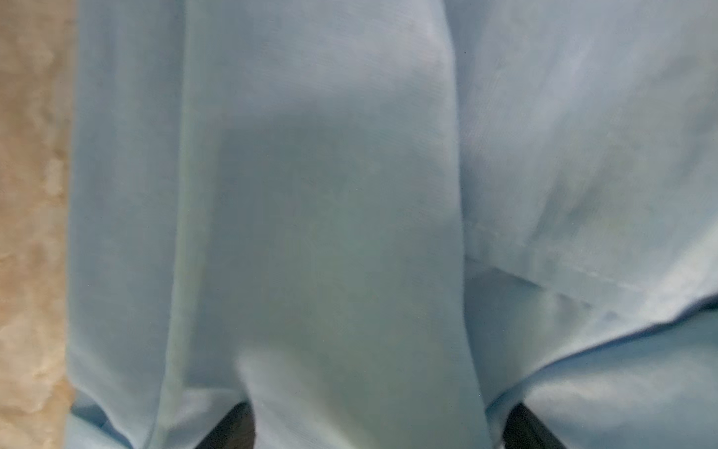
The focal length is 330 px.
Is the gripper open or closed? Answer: The gripper is open, with its two tips apart.
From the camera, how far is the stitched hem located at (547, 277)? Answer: Estimated at 7.6 cm.
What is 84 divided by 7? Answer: It is 12.
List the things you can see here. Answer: Light blue cloth, a mottled tan surface, and two dark gripper tips are in view.
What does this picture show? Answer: It is a close-up, slightly blurry view of light blue fabric with folds and seams, lying on a mottled tan surface.
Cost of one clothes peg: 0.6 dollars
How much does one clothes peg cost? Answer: One clothes peg costs 0.6 dollars.
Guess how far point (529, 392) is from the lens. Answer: Around 8.2 cm.
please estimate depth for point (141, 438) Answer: Roughly 11.1 cm.
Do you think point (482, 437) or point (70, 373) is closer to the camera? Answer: It's point (482, 437).
